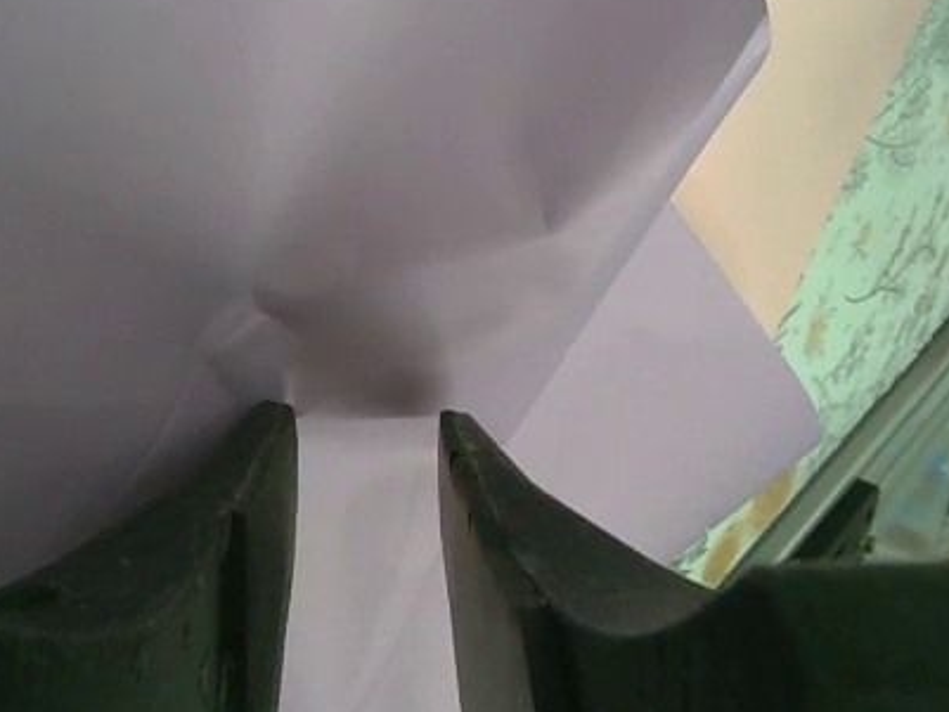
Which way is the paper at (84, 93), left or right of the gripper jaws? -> left
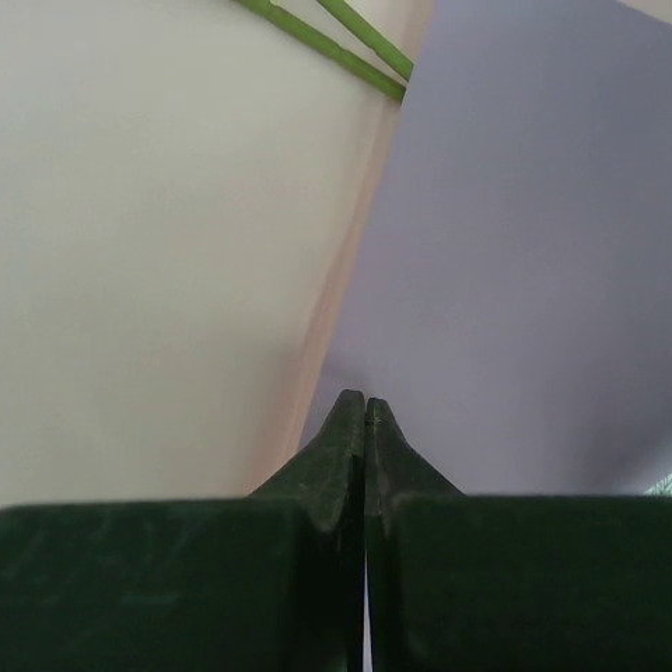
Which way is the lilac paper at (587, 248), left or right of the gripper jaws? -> right
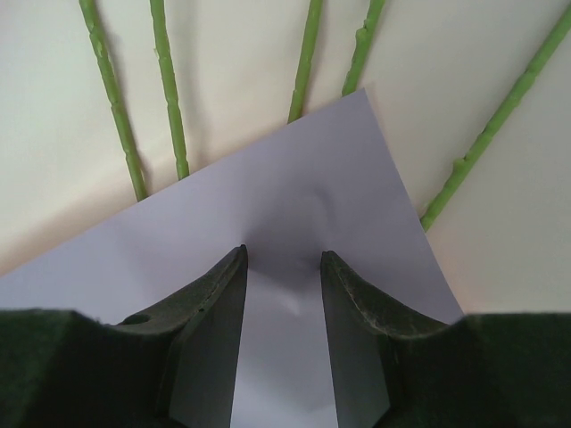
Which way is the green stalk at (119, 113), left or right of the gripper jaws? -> left
